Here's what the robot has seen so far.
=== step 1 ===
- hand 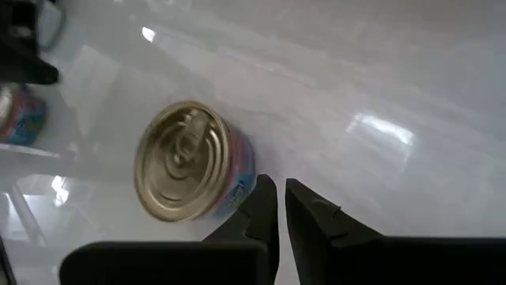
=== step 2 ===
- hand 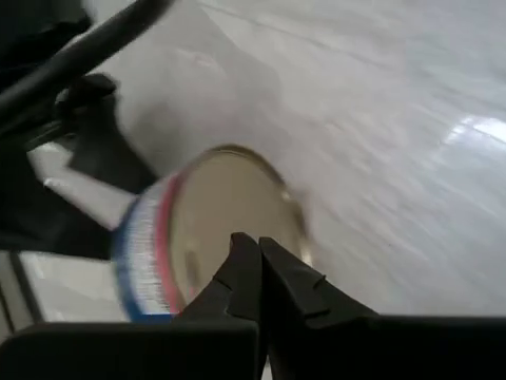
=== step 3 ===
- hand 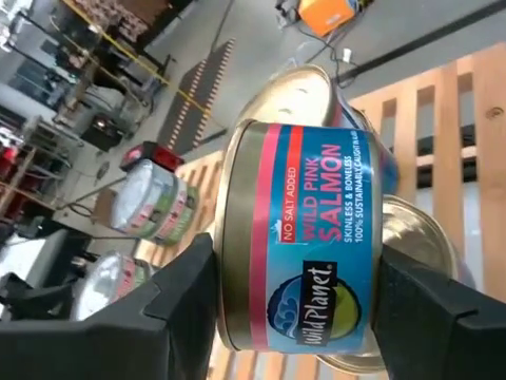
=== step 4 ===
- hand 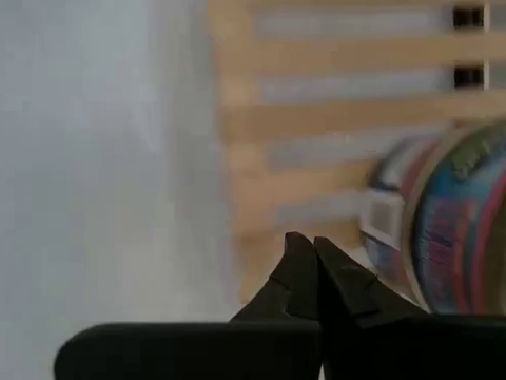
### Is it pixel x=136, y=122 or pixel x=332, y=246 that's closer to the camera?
pixel x=332, y=246

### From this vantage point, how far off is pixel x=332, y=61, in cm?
~15.4 cm

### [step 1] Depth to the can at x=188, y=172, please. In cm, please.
~17.0 cm

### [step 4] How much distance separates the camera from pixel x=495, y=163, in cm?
~10.3 cm

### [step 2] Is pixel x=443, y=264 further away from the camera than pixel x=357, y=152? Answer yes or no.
no

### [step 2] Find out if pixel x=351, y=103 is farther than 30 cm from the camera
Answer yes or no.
no

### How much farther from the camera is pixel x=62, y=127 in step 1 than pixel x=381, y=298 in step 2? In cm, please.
19.5 cm

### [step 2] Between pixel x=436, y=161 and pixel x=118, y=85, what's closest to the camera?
pixel x=436, y=161

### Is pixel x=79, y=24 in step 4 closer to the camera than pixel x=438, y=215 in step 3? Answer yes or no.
no

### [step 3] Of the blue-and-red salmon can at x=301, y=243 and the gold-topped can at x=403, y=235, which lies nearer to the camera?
the blue-and-red salmon can

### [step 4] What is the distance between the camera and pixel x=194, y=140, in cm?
~31.3 cm

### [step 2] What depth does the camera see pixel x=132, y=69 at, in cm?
~27.8 cm

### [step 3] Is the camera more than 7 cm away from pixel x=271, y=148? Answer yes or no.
yes

